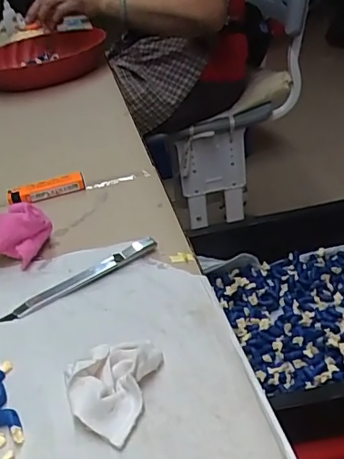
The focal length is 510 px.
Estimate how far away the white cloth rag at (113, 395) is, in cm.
30.4
